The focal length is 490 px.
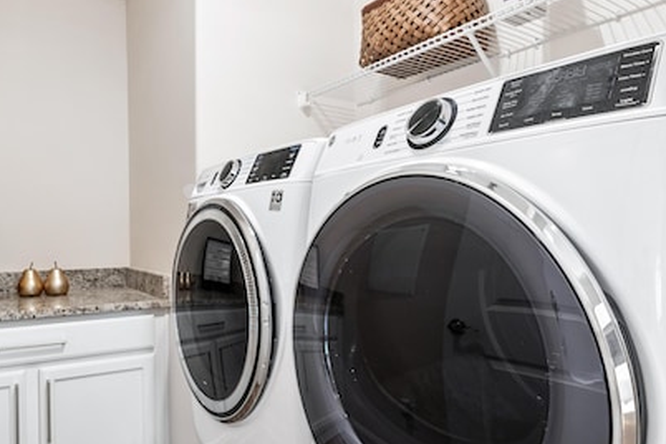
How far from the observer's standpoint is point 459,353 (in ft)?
2.36

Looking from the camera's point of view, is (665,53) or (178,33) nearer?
(665,53)

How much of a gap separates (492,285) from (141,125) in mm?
2079

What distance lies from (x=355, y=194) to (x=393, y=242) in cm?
11

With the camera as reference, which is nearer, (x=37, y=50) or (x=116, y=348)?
(x=116, y=348)

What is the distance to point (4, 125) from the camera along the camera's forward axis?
2.18 metres

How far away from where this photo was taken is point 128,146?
2.51 metres

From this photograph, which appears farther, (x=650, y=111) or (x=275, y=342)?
(x=275, y=342)

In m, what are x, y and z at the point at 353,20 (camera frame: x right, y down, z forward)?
(0.08, -0.88, 2.23)

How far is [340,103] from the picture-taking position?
2154mm

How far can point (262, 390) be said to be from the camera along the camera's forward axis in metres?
1.08

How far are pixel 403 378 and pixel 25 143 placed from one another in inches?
88.5

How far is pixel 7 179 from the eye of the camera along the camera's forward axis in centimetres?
218

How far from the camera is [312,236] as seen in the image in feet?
3.14

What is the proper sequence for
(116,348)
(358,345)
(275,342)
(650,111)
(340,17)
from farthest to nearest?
(340,17), (116,348), (275,342), (358,345), (650,111)

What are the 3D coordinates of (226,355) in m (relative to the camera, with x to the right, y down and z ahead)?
(-0.27, 0.34, 1.21)

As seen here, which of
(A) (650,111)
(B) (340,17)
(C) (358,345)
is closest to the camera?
(A) (650,111)

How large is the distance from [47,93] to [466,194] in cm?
235

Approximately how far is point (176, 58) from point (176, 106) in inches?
7.5

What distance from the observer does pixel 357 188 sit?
2.84 ft

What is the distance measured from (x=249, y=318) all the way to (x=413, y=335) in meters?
0.44

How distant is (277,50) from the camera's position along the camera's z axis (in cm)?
200

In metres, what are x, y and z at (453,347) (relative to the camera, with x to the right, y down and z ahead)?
(0.16, 0.18, 0.73)
